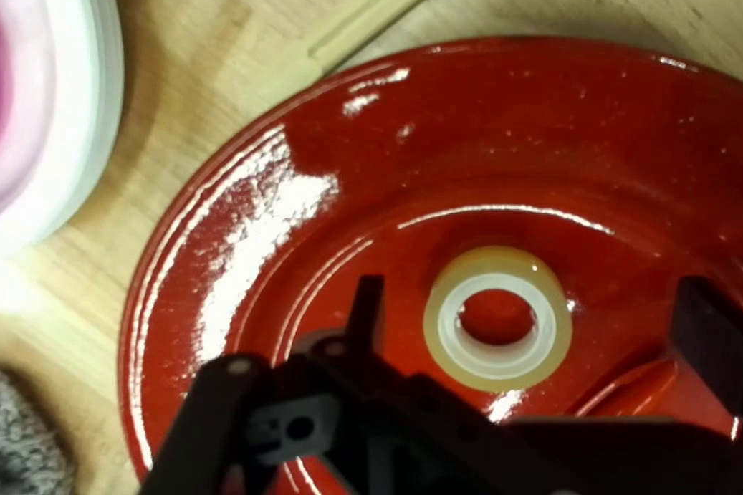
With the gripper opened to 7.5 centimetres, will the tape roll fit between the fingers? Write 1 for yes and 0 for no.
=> 1
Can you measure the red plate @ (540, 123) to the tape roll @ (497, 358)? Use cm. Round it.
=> 8 centimetres
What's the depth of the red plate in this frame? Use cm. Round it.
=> 14 centimetres
